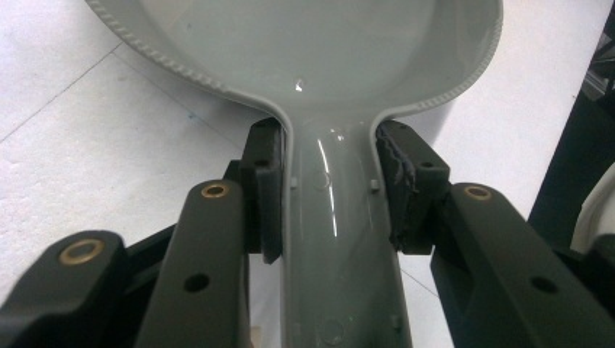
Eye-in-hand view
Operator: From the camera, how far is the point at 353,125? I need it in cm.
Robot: Seen from the camera, the point at 353,125 lies at a depth of 10 centimeters.
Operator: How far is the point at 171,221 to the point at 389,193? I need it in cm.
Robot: The direct distance between the point at 171,221 and the point at 389,193 works out to 8 centimeters.
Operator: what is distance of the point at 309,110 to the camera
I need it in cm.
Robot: The point at 309,110 lies at roughly 11 centimeters from the camera.
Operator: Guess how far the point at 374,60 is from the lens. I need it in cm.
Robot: The point at 374,60 has a depth from the camera of 14 centimeters.
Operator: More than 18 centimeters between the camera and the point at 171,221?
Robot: no
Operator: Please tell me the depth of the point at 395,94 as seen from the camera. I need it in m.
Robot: Looking through the camera, the point at 395,94 is about 0.12 meters away.
